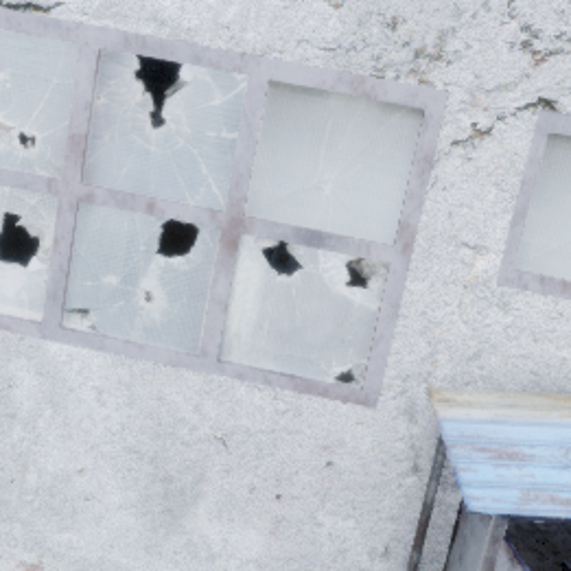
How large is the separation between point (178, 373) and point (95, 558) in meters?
1.83

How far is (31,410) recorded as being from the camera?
581 centimetres

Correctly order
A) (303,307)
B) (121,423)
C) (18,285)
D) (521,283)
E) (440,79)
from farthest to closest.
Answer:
1. (303,307)
2. (18,285)
3. (121,423)
4. (521,283)
5. (440,79)

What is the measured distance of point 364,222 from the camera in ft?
72.3

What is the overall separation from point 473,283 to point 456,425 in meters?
1.06

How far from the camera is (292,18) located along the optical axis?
4825 mm

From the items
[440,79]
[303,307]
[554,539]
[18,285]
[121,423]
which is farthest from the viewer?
[303,307]

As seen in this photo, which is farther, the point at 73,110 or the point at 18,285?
the point at 18,285

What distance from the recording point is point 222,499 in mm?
5946

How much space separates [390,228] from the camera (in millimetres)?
22051

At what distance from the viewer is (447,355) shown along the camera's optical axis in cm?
549

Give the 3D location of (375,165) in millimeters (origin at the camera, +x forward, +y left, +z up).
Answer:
(23043, -2942, 4094)

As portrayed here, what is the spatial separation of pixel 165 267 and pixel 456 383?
1210 centimetres

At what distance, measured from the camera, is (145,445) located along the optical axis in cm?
584

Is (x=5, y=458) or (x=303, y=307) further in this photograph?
(x=303, y=307)

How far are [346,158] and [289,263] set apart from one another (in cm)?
1137

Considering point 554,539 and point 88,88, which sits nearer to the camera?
point 88,88

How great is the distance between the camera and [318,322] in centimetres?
1414

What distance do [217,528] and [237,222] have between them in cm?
256

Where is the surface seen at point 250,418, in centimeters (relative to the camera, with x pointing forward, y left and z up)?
(573, 29, -102)

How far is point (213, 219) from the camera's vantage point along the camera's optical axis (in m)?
5.32

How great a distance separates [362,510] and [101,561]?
2229 millimetres

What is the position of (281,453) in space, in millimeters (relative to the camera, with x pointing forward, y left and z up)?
(5800, 49, -1301)
